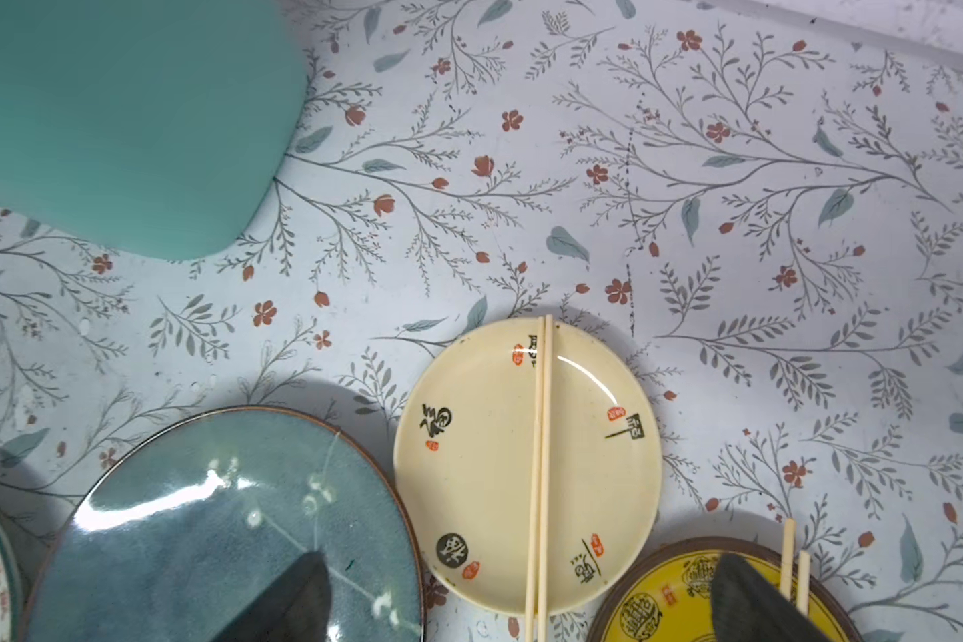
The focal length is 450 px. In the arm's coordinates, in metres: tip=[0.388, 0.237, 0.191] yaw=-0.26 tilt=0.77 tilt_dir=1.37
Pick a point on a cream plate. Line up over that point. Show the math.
Cream plate: at (461, 450)
Going straight down, the gripper lands at: (541, 519)
Error right in the image ≈ -0.049 m
Error up in the image ≈ 0.036 m
Image right, in the arm's axes = (cos(yaw), sin(yaw)) = (cos(-0.26), sin(-0.26)) = (0.966, -0.257)
Image up, in the arm's axes = (-sin(yaw), cos(yaw)) = (0.257, 0.966)
Move = error right × image right + error up × image up = -0.049 × (0.966, -0.257) + 0.036 × (0.257, 0.966) = (-0.038, 0.047) m
Target = tip + move = (0.388, 0.237) + (-0.038, 0.047) = (0.350, 0.284) m
Distance to move = √((-0.038)² + 0.047²) = 0.060 m
Lined up before moving (within 0.02 m)? 0.060 ≥ 0.02, so no
